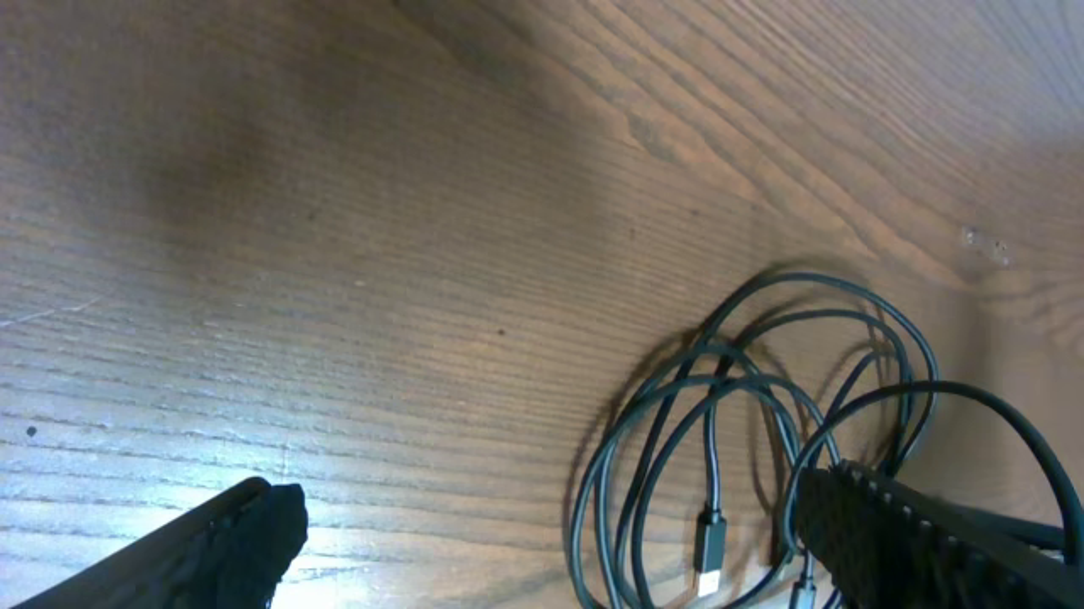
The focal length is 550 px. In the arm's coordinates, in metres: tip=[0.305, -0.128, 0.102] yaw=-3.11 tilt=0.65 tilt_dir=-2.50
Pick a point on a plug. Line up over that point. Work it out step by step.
Plug: at (708, 550)
Going straight down, the gripper lands at: (372, 374)
Gap right in the image ~ 0.161 m
Gap up in the image ~ -0.106 m
Image right, in the arm's axes = (cos(yaw), sin(yaw)) = (cos(-3.11), sin(-3.11)) = (-1.000, -0.032)
Image up, in the arm's axes = (-sin(yaw), cos(yaw)) = (0.032, -1.000)
Move = gap right * image right + gap up * image up = 0.161 * (-1.000, -0.032) + (-0.106) * (0.032, -1.000) = (-0.164, 0.101) m
Goal = tip + move = (0.305, -0.128) + (-0.164, 0.101) = (0.141, -0.027) m
Distance to move = sqrt((-0.164)**2 + 0.101**2) = 0.193 m
Lined up to begin with (within 0.02 m)? 0.193 >= 0.02, so no
